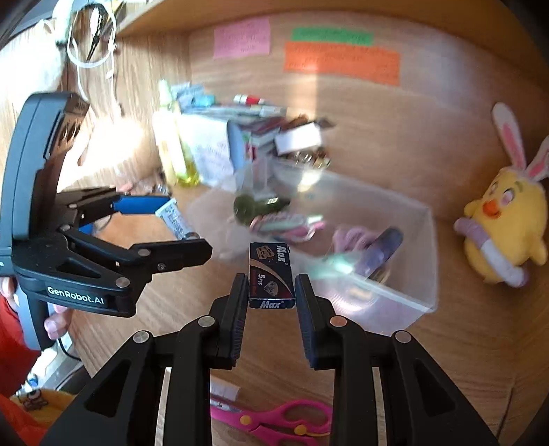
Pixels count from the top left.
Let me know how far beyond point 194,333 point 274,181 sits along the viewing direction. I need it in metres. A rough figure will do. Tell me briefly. Looks like 0.29 m.
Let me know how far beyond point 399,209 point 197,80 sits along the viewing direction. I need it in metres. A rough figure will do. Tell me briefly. Looks like 0.18 m.
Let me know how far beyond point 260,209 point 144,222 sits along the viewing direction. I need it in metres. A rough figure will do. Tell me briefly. Looks like 0.05 m.
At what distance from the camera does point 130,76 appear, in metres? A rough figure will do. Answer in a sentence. The depth is 0.29 m.
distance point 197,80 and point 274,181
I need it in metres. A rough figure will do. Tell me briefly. approx 0.35 m
